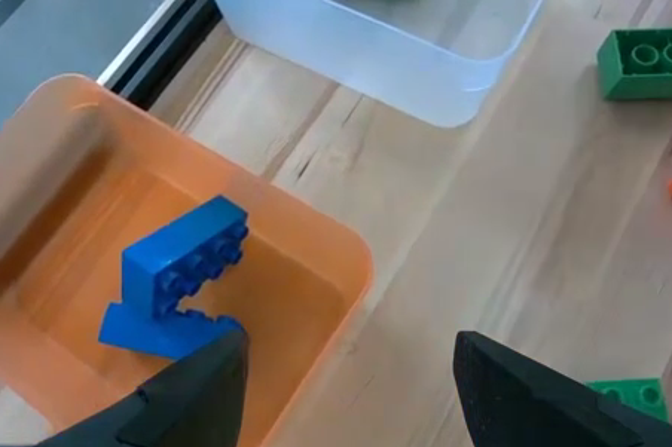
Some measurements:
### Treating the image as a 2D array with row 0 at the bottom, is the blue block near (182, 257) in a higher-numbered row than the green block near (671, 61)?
no

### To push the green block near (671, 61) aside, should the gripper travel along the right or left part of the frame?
right

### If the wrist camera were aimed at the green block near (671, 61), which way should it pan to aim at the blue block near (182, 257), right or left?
left

